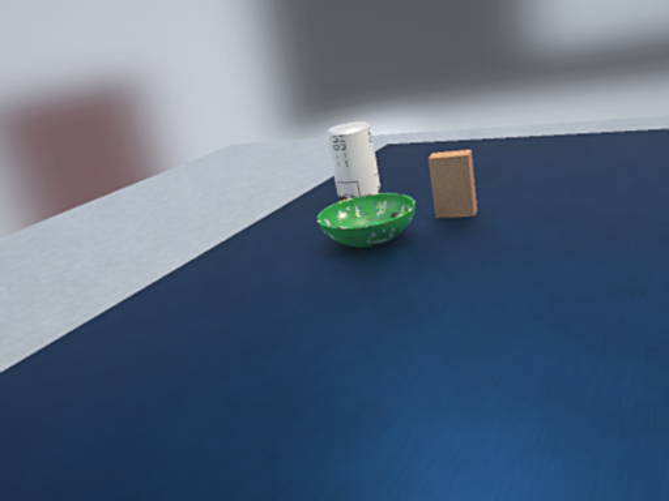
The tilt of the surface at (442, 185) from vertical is 0 degrees.
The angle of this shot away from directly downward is 69 degrees.
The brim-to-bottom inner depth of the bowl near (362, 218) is 3.3 cm.
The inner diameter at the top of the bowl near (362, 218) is 12.3 cm.
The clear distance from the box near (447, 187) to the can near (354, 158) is 11.4 cm.
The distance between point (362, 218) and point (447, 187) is 12.6 cm.
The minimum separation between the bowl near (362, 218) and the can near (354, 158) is 4.8 cm.
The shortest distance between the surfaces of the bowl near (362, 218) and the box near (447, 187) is 3.0 cm.
